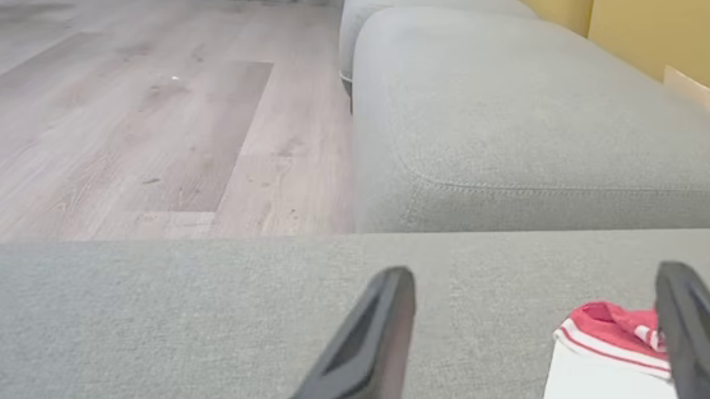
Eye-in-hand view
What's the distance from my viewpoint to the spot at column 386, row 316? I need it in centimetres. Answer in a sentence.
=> Seen from the camera, the spot at column 386, row 316 lies at a depth of 8.9cm.
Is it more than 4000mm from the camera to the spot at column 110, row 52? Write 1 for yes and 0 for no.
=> 0
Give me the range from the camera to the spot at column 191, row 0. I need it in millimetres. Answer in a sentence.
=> In camera coordinates, the spot at column 191, row 0 has a depth of 3476mm.
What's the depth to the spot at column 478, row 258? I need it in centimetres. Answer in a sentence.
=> The spot at column 478, row 258 has a depth from the camera of 42.8cm.
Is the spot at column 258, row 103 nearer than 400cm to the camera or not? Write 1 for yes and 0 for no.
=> 1
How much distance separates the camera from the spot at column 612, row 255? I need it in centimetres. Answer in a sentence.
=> The spot at column 612, row 255 sits 42.9cm from the camera.
